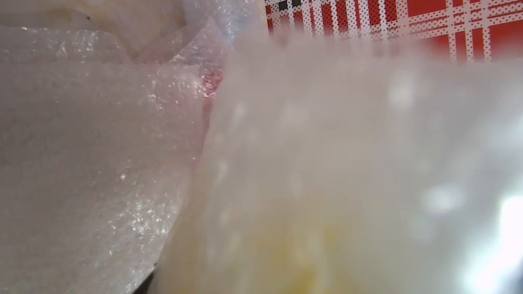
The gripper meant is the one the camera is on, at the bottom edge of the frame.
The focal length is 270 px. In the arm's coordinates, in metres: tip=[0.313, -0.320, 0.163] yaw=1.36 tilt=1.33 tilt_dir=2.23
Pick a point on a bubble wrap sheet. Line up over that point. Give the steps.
Bubble wrap sheet: at (30, 164)
Spot straight below the gripper: (8, 268)
Error right in the picture ≈ -0.005 m, after correcting for the viewing angle (in raw pixels, the point is right of the landing spot)
Error up in the picture ≈ 0.050 m
Picture right, in the arm's axes = (cos(yaw), sin(yaw)) = (cos(1.36), sin(1.36)) = (0.209, 0.978)
Picture up, in the arm's axes = (-sin(yaw), cos(yaw)) = (-0.978, 0.209)
Move = error right × picture right + error up × picture up = -0.005 × (0.209, 0.978) + 0.050 × (-0.978, 0.209) = (-0.050, 0.006) m
New position = tip + move = (0.313, -0.320) + (-0.050, 0.006) = (0.263, -0.314) m
Length of the move = √((-0.050)² + 0.006²) = 0.050 m
Lined up to begin with (within 0.02 m)? 0.050 ≥ 0.02, so no
